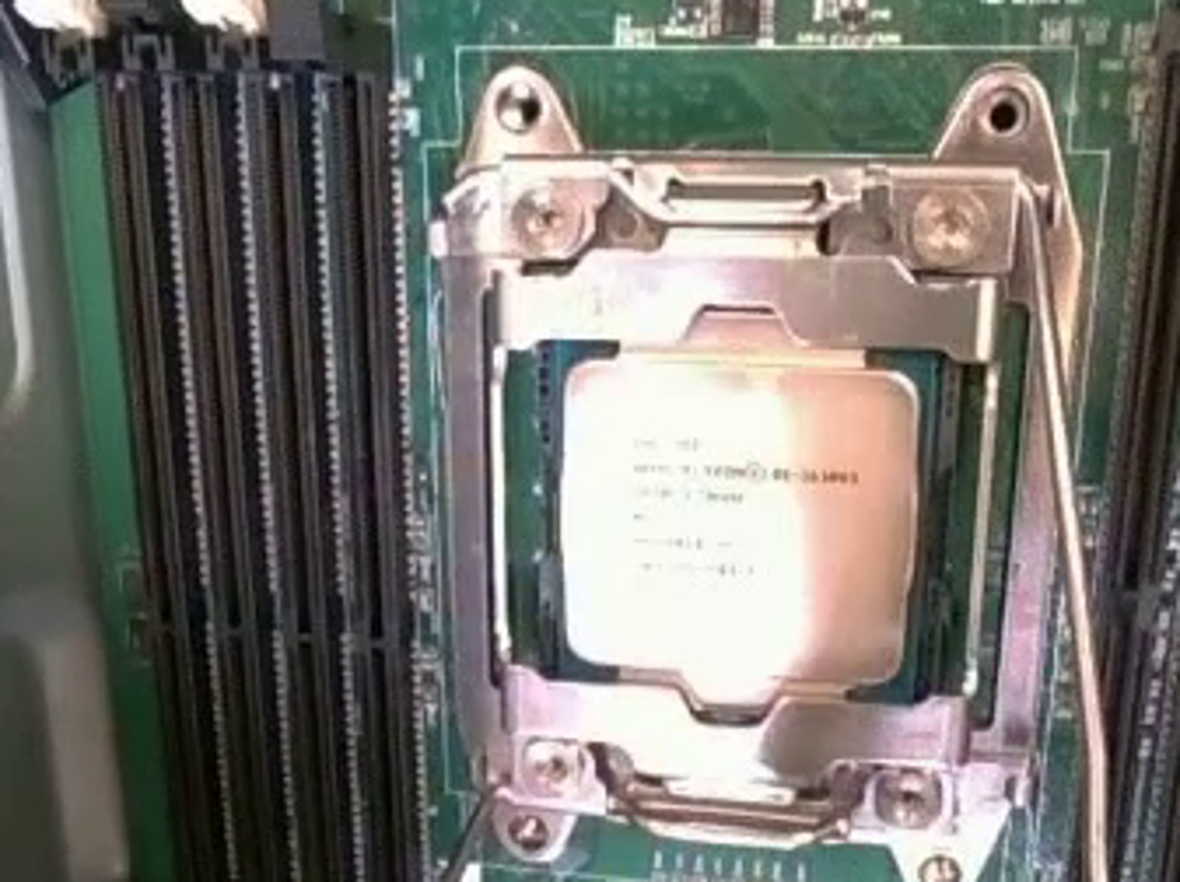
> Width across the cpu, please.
1.7 in
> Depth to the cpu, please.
6.6 in
